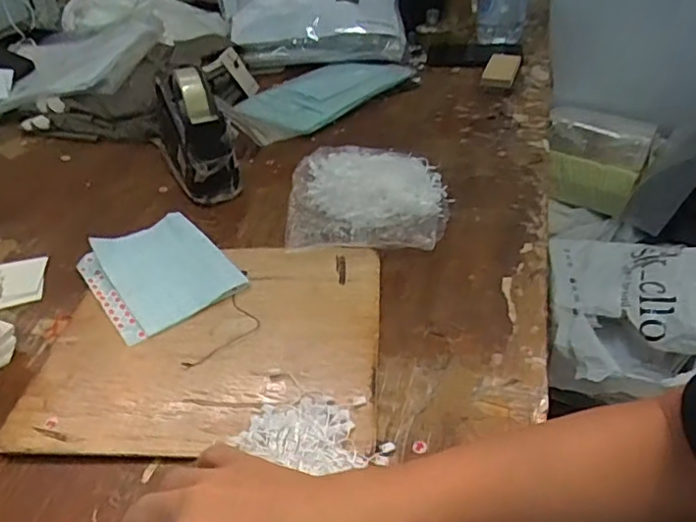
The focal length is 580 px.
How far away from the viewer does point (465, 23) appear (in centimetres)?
105.2

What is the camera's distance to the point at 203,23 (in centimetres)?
117.4

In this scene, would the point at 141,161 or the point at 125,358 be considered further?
the point at 141,161

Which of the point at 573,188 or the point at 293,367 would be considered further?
the point at 573,188

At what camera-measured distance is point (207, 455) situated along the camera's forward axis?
35.6cm

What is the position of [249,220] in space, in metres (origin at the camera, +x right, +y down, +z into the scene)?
(-0.111, -0.046, 0.657)

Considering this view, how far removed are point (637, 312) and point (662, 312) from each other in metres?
0.03

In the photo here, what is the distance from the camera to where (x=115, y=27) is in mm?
1038

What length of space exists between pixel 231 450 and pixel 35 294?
0.34 m

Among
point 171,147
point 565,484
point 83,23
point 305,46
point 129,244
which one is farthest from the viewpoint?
point 83,23

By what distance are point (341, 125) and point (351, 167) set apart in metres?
0.17

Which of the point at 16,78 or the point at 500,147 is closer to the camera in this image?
the point at 500,147

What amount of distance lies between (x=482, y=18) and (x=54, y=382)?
88.9 centimetres

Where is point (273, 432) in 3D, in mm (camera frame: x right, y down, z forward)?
(-53, 122, 413)

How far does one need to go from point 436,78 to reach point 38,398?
29.71 inches

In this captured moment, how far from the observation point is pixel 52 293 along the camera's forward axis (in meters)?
0.58

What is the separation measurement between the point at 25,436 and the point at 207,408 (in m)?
0.14

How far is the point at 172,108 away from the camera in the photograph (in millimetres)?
722

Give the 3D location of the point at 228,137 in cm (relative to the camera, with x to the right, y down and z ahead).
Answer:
(-13.5, -13.9, 66.0)

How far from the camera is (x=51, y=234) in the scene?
660 mm

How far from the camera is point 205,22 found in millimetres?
1176

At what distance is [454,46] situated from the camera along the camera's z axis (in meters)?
1.03

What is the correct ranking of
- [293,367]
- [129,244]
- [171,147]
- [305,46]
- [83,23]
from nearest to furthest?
1. [293,367]
2. [129,244]
3. [171,147]
4. [305,46]
5. [83,23]
